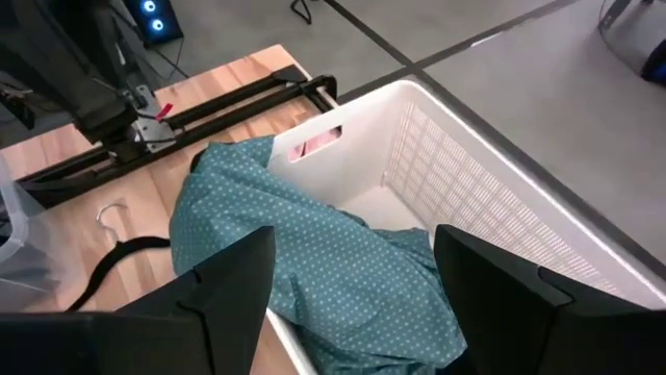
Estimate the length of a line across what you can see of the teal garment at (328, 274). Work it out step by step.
Actual size ~ 33.5 cm
Edge pixels: (183, 185), (459, 354)
Apparent size = sqrt((459 - 183)**2 + (354 - 185)**2) = 324 px
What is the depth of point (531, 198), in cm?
36.1
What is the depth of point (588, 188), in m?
1.602
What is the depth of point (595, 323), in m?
0.053
